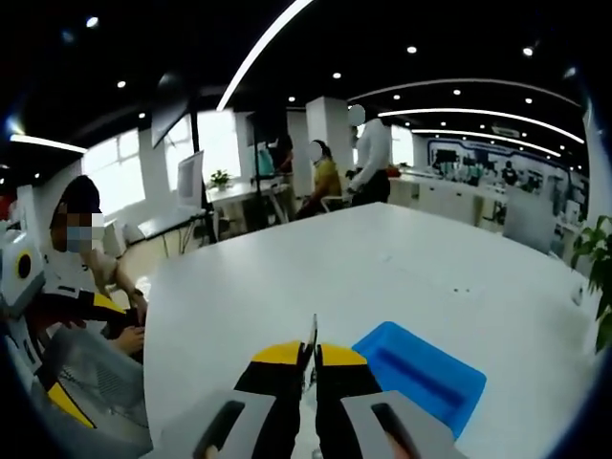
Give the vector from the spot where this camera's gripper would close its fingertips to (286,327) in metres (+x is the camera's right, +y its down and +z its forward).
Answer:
(-0.041, 0.079, 0.192)

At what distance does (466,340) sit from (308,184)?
4658mm

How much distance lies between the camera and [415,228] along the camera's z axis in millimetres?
704

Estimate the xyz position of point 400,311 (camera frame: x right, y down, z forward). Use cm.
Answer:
(16.5, 12.2, 32.5)

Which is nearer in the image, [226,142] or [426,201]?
[426,201]

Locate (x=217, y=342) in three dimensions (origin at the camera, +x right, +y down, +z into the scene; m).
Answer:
(-0.151, 0.165, 0.283)

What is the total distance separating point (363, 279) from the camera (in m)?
0.431

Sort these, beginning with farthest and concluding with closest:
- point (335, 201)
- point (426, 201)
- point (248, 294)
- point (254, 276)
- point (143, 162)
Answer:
point (143, 162), point (426, 201), point (335, 201), point (254, 276), point (248, 294)

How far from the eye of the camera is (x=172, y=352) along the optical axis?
0.249 m

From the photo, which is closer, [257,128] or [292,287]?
[292,287]

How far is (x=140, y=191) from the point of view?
314.5 centimetres

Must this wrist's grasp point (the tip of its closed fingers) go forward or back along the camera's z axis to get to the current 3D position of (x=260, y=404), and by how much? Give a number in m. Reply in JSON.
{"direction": "back", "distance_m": 0.078}

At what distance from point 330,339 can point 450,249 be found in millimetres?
489

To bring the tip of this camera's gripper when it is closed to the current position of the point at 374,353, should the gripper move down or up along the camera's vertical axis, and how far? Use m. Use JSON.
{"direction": "down", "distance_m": 0.089}

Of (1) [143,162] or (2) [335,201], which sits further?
(1) [143,162]

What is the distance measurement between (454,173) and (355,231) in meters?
4.574

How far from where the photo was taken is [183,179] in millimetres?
785

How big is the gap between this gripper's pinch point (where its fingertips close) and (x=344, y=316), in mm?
225

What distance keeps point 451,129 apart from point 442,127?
289 millimetres

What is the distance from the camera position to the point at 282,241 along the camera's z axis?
0.672 meters

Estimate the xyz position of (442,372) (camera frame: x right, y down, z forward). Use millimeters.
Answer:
(166, 160, 171)

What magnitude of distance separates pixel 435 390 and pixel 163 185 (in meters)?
4.854

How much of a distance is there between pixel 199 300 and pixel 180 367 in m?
0.183

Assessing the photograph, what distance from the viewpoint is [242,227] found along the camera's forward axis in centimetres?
281.6

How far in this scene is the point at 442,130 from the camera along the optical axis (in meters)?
3.919

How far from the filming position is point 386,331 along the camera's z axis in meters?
0.239

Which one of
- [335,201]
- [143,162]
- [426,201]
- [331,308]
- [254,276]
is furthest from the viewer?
[143,162]
